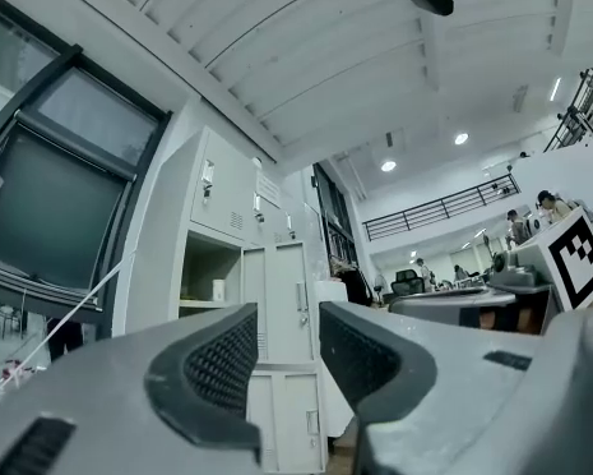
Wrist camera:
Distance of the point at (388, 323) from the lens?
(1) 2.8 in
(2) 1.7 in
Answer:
(1)
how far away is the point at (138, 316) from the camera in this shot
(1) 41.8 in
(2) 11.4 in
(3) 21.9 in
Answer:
(3)
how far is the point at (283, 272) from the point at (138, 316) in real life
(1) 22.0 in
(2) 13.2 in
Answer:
(1)
